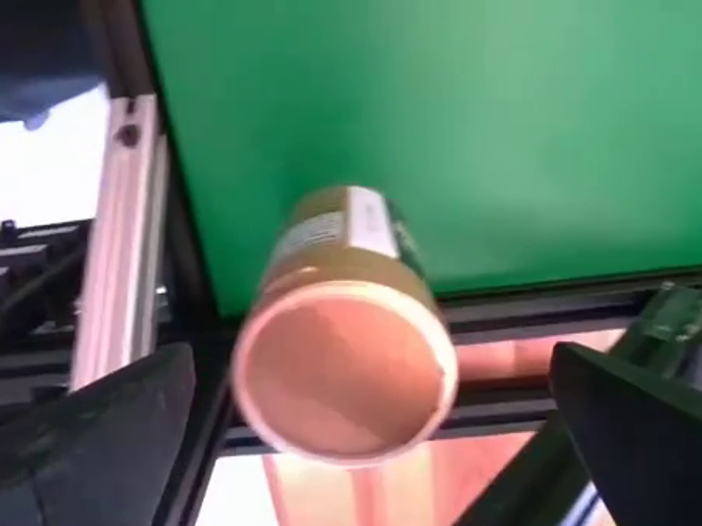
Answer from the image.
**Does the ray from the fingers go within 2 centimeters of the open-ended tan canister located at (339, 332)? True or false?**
True.

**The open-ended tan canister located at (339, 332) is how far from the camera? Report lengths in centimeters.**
About 12.6 centimeters.

